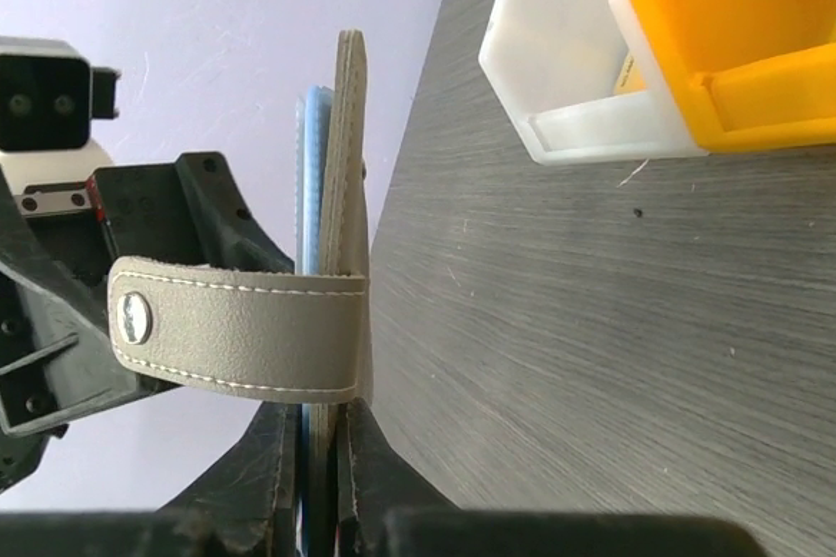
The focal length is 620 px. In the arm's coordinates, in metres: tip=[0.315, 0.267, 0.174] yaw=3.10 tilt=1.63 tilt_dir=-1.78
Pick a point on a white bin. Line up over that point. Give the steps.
White bin: pixel (556, 49)
Where the gripper would land: (817, 532)
Gap right in the picture ≈ 0.056 m (as if seen from straight overhead; perspective puts the point's pixel left of the landing spot)
Gap up in the picture ≈ 0.233 m
Picture right, in the arm's axes = (cos(yaw), sin(yaw)) = (cos(3.10), sin(3.10)) = (-0.999, 0.042)
Picture up, in the arm's axes = (-sin(yaw), cos(yaw)) = (-0.042, -0.999)
Move = gap right × picture right + gap up × picture up = 0.056 × (-0.999, 0.042) + 0.233 × (-0.042, -0.999) = (-0.066, -0.230) m
New position = tip + move = (0.315, 0.267) + (-0.066, -0.230) = (0.249, 0.037) m
Length of the move = √((-0.066)² + (-0.230)²) = 0.239 m
Lined up before moving (within 0.02 m)? 0.239 ≥ 0.02, so no
